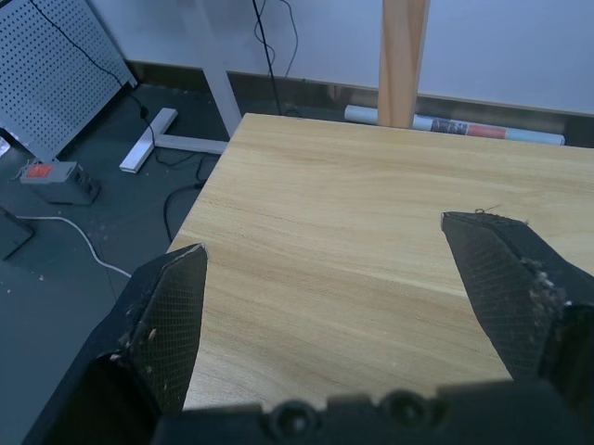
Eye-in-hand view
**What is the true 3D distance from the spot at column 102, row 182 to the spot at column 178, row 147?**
About 29.0 centimetres apart.

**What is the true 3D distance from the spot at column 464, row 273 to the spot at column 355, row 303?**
About 9.1 centimetres apart.

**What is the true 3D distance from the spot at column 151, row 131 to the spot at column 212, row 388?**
About 124.0 centimetres apart.

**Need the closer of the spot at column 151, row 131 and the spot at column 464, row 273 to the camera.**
Closer: the spot at column 464, row 273

